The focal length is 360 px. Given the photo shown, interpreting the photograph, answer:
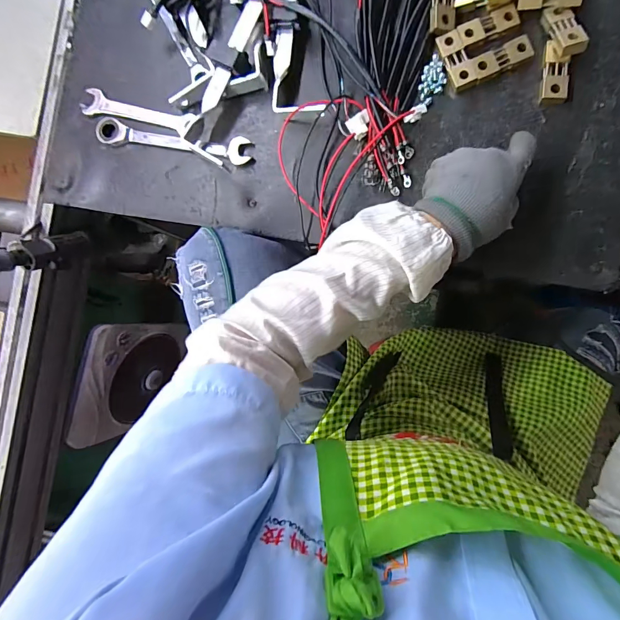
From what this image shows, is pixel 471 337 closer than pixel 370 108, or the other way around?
pixel 370 108

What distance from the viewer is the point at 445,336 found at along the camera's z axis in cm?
58.1

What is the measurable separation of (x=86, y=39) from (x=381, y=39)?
1.270 feet

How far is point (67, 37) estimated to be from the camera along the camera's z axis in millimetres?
520

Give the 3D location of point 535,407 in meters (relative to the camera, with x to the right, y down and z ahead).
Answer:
(0.328, 0.140, 0.489)

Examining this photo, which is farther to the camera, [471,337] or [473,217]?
[471,337]

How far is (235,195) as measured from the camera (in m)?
0.460

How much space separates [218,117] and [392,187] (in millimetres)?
238

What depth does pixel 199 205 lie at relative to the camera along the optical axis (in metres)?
0.467

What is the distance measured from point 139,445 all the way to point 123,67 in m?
0.491

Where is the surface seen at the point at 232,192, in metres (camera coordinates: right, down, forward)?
(-0.090, -0.145, 0.461)

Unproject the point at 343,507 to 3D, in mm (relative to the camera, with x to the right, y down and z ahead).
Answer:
(23, 121, 224)

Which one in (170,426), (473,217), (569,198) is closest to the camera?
(170,426)

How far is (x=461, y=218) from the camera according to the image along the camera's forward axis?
305 mm

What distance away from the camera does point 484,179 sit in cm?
30.7

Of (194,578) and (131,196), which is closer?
(194,578)

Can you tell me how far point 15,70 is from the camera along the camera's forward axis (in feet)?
1.826

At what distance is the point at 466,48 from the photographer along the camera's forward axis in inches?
14.97

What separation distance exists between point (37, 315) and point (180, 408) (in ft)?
1.361

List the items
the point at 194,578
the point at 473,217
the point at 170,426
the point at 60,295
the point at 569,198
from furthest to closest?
the point at 60,295
the point at 569,198
the point at 473,217
the point at 170,426
the point at 194,578

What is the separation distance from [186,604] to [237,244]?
1.073 feet

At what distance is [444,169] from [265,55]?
26.5 centimetres

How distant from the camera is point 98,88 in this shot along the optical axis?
499 mm
